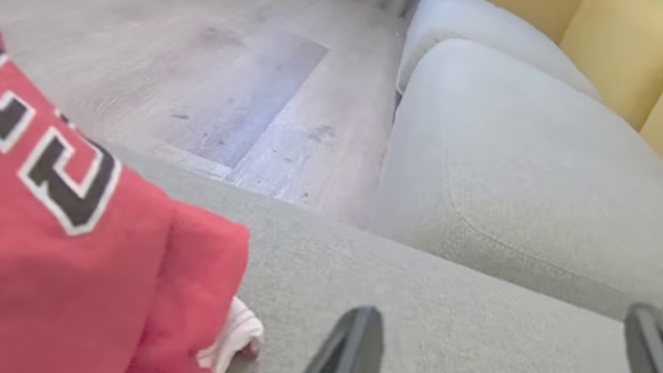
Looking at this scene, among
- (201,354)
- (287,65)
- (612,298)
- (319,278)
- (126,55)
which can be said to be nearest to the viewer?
(201,354)

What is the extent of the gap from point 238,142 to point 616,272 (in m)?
0.941

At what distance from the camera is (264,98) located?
1682 millimetres

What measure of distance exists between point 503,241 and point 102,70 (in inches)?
43.99

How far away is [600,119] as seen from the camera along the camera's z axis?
124.9cm

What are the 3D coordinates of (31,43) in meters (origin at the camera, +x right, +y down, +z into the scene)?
(-0.582, -0.276, 1.471)

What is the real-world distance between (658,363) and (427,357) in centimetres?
23.4

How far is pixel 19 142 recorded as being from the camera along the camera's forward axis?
0.643 ft

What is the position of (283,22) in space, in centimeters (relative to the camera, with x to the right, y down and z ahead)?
(-15.3, -58.4, 245.6)

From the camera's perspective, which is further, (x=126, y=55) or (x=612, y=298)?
(x=126, y=55)

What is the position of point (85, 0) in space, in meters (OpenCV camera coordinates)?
(-0.593, -0.456, 1.828)

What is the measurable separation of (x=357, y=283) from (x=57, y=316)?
0.188 m

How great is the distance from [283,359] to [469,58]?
1.120 meters

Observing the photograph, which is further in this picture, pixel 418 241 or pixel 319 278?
pixel 418 241

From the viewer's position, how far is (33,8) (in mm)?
1655

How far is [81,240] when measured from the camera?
0.194 metres

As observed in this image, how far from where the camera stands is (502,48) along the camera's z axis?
1.639m

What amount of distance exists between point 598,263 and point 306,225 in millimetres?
349

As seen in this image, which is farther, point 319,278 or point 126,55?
point 126,55

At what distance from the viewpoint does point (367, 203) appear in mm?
1353

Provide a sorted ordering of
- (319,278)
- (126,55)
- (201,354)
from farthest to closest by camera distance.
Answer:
(126,55), (319,278), (201,354)

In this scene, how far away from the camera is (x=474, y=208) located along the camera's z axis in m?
0.632

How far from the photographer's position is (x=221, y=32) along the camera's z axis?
204.2cm
